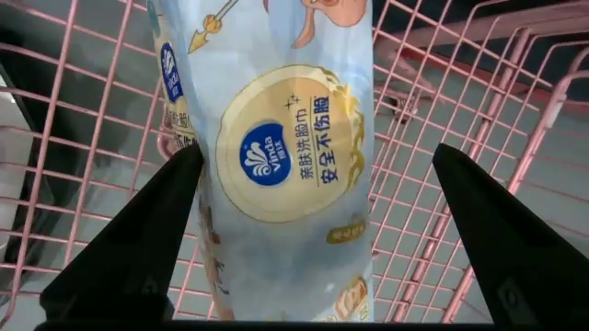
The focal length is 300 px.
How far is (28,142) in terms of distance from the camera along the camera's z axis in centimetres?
53.6

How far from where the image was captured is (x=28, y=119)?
52.8 centimetres
